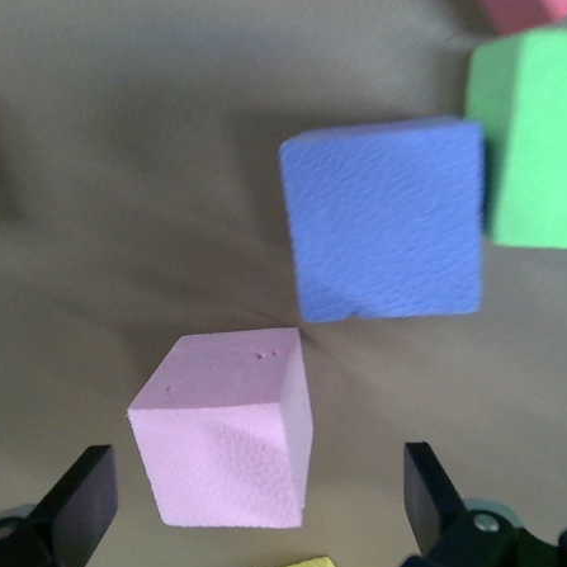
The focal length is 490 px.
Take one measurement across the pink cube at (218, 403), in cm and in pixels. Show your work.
Actual size ≈ 8.2 cm
Edges: (214, 334), (227, 526)
Apparent size = √((227 − 214)² + (526 − 334)²) = 192 px
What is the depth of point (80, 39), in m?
0.200
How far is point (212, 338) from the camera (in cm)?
23.3
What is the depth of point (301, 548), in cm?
28.2
